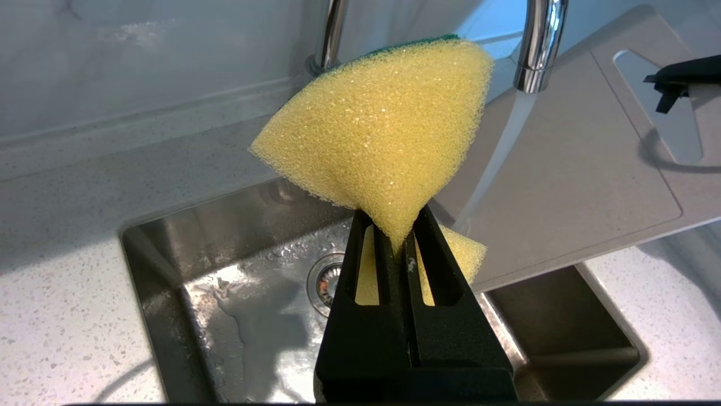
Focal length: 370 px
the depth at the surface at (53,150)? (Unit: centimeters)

38.4

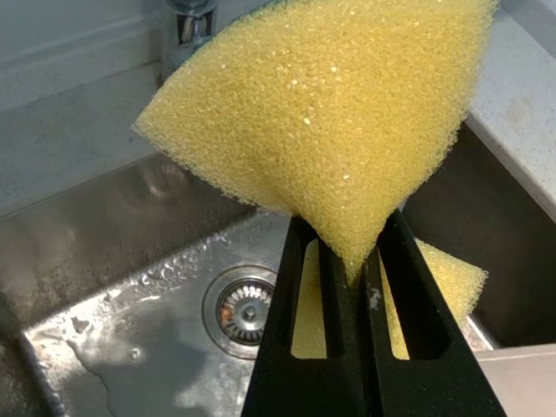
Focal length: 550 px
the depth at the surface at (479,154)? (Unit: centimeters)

49.9

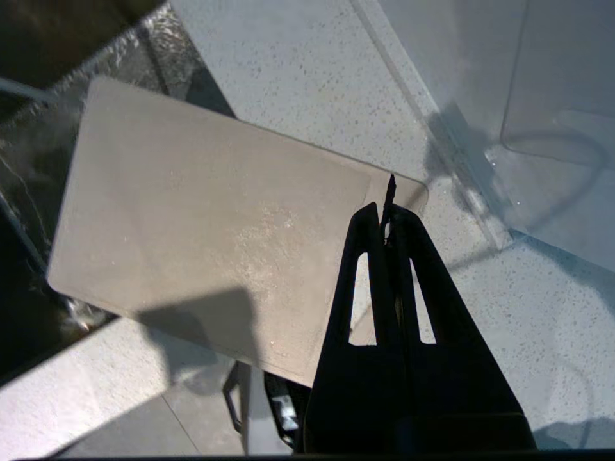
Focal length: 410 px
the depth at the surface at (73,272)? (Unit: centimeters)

52.0

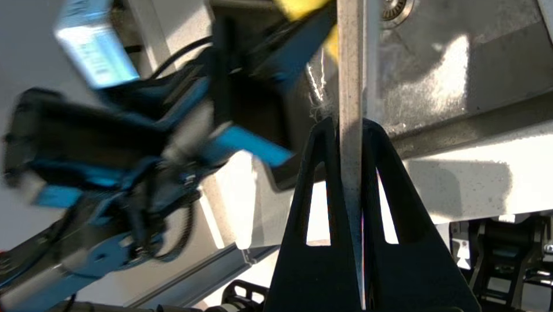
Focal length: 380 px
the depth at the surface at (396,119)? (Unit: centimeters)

70.3

